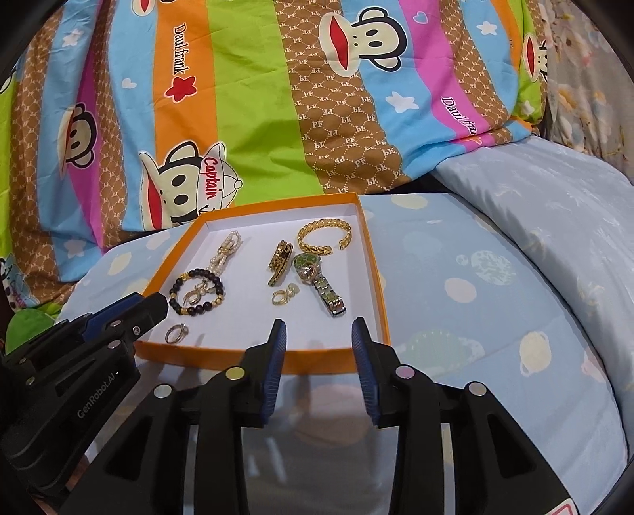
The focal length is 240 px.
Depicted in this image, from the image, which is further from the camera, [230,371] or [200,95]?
[200,95]

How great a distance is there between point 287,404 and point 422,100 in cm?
53.8

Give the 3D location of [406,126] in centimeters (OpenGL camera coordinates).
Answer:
(15.8, 25.1, -36.9)

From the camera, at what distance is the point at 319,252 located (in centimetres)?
24.7

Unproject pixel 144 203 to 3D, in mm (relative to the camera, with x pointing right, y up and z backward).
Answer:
(-345, 127, -388)

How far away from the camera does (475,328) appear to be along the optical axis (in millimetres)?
154

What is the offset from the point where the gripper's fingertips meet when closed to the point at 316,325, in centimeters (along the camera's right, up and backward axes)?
(-0.3, -0.8, -5.5)

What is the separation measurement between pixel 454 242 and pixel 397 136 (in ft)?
0.758

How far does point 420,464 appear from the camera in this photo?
0.131 ft

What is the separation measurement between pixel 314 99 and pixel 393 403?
0.461m

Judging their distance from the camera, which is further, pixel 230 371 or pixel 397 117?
pixel 397 117

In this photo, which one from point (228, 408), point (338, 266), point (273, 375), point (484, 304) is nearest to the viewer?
point (228, 408)

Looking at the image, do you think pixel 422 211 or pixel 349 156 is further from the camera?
pixel 349 156

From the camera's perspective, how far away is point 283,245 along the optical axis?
0.244 meters

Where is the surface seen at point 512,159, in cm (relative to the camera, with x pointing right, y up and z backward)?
(36.2, 19.9, -31.7)

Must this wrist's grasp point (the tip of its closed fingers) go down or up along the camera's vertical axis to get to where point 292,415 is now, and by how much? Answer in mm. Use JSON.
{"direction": "down", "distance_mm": 54}

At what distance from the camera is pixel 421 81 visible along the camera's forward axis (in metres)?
0.378

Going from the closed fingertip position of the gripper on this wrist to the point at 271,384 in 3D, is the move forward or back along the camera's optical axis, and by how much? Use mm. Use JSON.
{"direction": "back", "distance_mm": 49}

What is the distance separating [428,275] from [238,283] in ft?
0.587

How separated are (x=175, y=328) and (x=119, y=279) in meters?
0.177

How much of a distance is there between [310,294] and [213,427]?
160 millimetres

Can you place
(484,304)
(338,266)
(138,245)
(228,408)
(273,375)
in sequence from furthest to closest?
(138,245) > (338,266) > (484,304) > (273,375) > (228,408)

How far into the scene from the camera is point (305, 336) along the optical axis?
17.8cm

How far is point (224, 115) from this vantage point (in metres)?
0.368

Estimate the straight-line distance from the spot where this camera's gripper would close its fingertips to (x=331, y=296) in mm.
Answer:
64

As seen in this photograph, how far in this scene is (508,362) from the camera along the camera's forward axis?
126mm

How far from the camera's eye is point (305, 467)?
0.341ft
